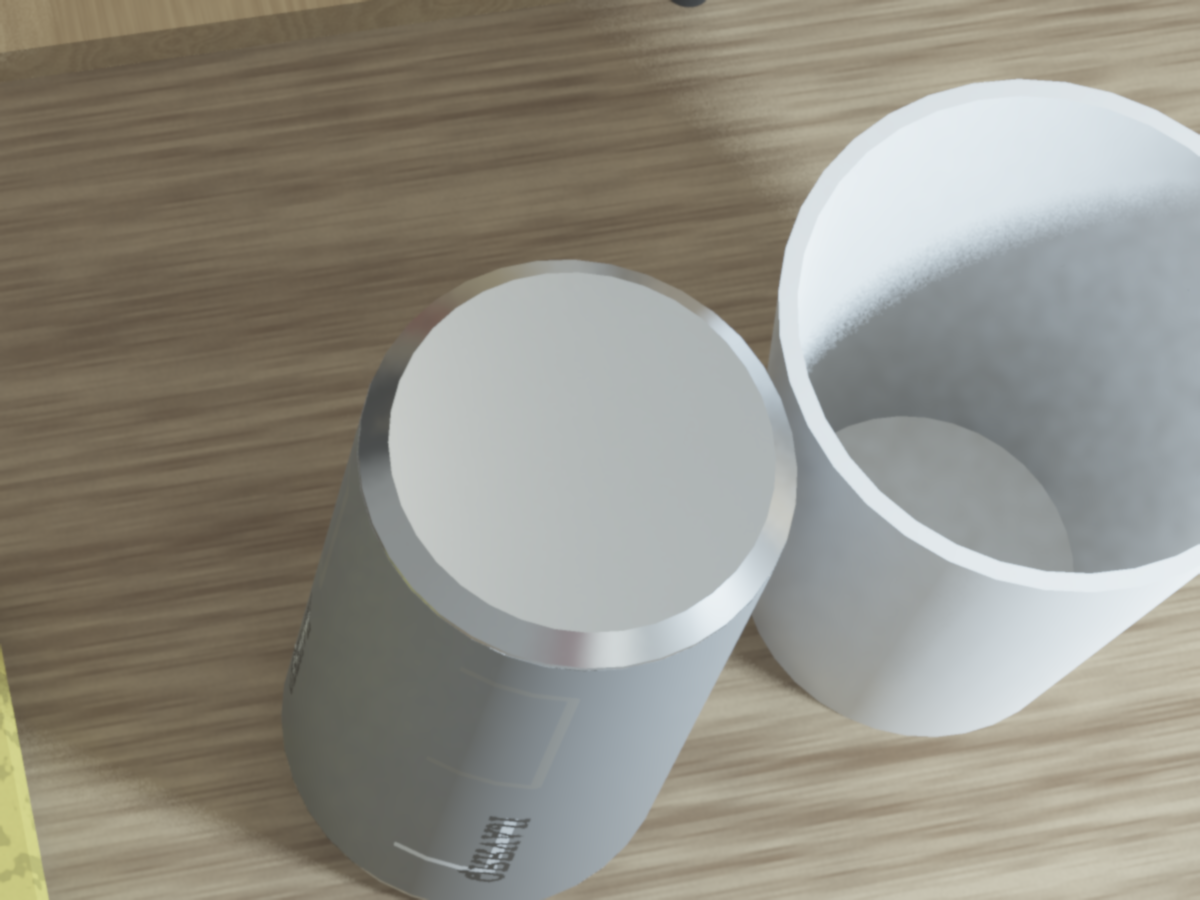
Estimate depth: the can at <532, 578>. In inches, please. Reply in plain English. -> 28 in, roughly.
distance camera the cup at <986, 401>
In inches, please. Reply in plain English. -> Looks like 34 in.
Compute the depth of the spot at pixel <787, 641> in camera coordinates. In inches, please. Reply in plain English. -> Estimated at 33 in.
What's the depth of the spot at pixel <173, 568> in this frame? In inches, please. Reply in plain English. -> The spot at pixel <173, 568> sits about 33 in away.
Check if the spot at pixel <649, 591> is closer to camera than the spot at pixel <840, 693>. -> yes
